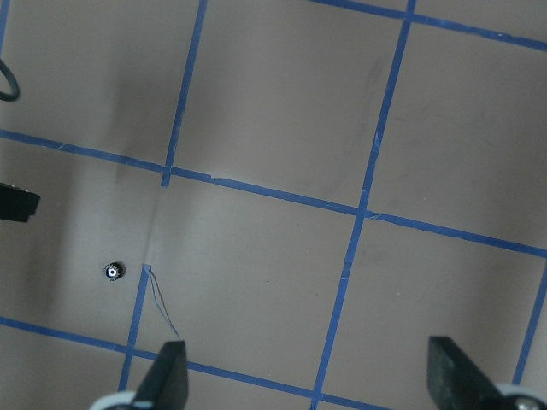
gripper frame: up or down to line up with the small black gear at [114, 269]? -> down
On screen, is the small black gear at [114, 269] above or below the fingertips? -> above
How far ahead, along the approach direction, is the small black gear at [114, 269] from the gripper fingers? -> about 13.3 inches
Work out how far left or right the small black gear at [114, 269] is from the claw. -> 8.5 inches left
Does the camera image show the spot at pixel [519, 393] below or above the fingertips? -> below
